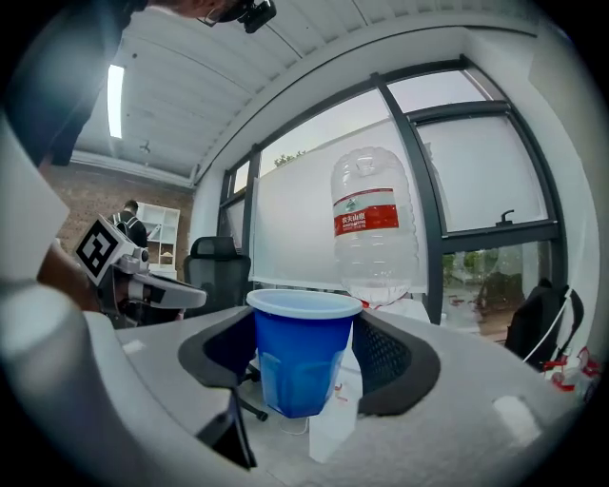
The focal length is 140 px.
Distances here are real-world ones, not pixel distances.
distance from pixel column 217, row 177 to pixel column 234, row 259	1873 mm.
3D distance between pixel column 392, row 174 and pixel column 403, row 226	136 mm.
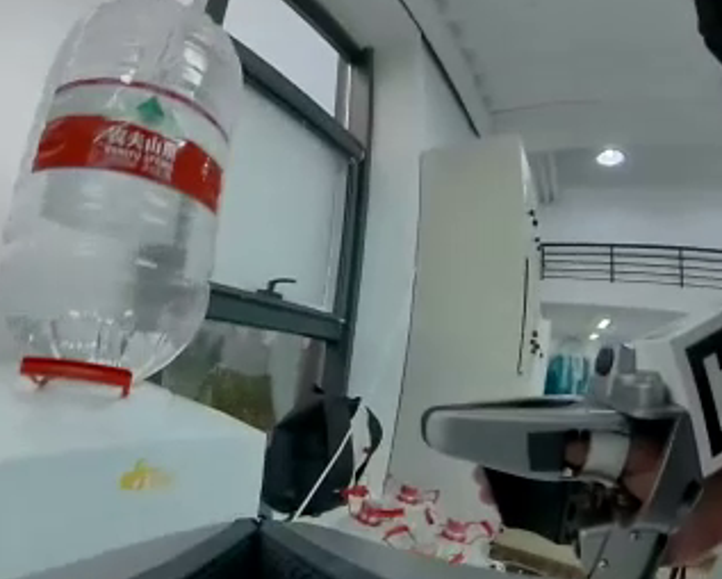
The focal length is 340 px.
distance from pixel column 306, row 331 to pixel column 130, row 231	1056 mm.
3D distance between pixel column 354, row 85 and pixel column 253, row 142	922 mm.
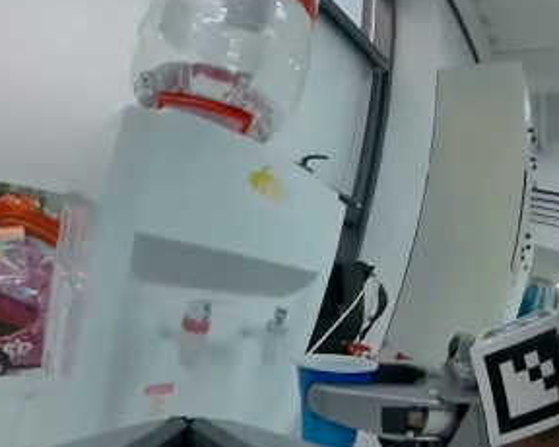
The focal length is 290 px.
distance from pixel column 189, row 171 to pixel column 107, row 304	120 mm.
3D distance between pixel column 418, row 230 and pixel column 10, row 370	1481 mm.
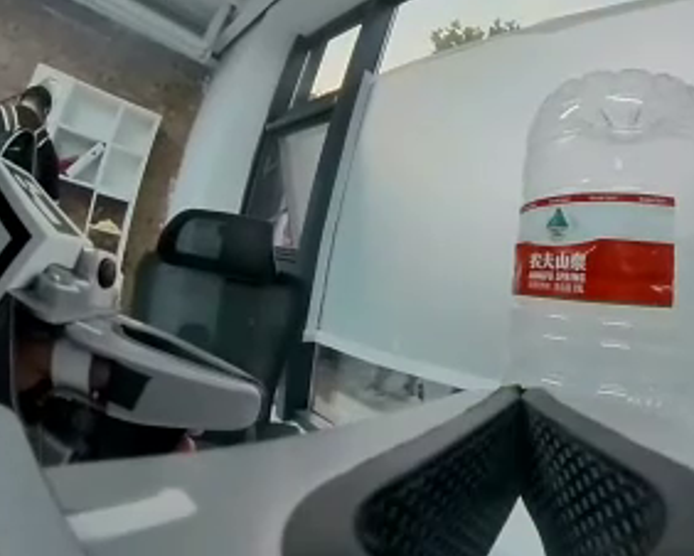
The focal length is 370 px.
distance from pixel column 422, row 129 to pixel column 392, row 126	180 mm.
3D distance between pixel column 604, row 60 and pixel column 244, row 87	2067 mm.
